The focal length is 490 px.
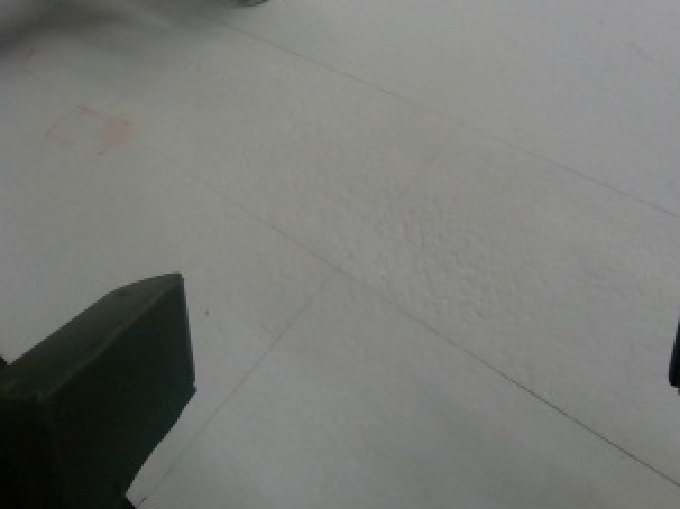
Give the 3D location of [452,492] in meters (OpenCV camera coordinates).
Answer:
(0.036, 0.076, 0.152)

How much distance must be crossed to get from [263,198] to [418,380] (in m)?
0.11

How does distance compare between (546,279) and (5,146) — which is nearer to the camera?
(546,279)

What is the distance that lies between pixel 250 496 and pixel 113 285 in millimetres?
110

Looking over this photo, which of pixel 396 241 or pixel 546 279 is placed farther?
pixel 396 241

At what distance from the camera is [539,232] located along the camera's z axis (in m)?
0.19

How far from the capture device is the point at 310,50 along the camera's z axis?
0.896 feet

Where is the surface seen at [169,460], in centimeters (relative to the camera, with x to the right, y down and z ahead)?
(-6.0, 7.3, 17.7)

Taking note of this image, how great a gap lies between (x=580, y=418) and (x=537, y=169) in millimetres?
105

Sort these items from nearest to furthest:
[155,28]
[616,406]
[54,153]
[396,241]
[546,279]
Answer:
[616,406]
[546,279]
[396,241]
[54,153]
[155,28]

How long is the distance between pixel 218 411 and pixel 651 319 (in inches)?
6.30

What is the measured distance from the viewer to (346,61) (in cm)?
26.3

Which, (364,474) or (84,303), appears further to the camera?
(84,303)

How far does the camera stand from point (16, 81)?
1.017 ft

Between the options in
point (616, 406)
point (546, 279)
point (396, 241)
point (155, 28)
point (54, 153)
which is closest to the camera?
point (616, 406)

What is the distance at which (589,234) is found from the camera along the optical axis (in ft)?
0.61

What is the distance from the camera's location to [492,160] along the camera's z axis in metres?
0.21

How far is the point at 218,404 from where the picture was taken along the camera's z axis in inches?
7.22

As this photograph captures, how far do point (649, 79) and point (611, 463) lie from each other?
0.18 metres

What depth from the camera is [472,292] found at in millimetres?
183

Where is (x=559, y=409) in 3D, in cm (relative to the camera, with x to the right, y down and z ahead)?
(7.4, 5.2, 15.6)

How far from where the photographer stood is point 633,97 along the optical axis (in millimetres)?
214

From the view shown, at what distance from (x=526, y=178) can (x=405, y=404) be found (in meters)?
0.11
